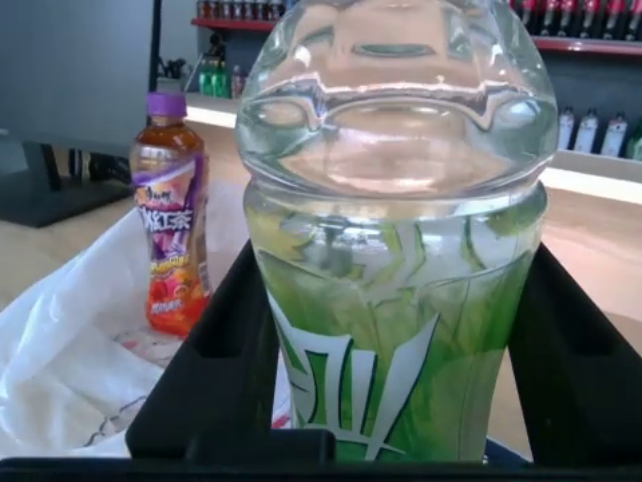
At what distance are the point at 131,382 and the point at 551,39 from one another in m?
1.792

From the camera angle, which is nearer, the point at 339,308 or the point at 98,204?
the point at 339,308

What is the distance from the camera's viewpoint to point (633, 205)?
0.454m

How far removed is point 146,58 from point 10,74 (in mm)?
247

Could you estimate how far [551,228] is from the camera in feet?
1.677

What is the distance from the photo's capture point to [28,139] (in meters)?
0.733

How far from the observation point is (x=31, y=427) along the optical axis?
12.23 inches

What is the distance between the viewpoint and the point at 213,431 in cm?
7.0

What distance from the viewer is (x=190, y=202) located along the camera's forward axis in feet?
1.279

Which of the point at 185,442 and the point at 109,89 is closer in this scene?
the point at 185,442

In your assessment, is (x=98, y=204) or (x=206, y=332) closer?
(x=206, y=332)

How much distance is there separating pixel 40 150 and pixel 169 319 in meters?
0.513

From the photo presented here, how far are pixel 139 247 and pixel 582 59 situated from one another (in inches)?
74.04

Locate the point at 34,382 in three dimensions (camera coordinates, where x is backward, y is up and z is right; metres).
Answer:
(-0.343, -0.105, -0.212)

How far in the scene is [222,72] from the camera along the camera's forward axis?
223.0 cm

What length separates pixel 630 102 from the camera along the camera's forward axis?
1.643 metres

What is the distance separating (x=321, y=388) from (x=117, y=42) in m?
0.686

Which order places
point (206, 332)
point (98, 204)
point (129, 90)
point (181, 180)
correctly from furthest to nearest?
point (98, 204), point (129, 90), point (181, 180), point (206, 332)

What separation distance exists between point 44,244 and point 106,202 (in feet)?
0.539

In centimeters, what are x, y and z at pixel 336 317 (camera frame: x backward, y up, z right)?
(-8.4, -1.5, 0.3)

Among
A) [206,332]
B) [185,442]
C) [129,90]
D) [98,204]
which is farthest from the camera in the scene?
[98,204]

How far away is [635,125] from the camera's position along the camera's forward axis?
65.04 inches

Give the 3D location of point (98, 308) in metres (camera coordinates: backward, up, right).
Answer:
(-0.414, -0.061, -0.200)
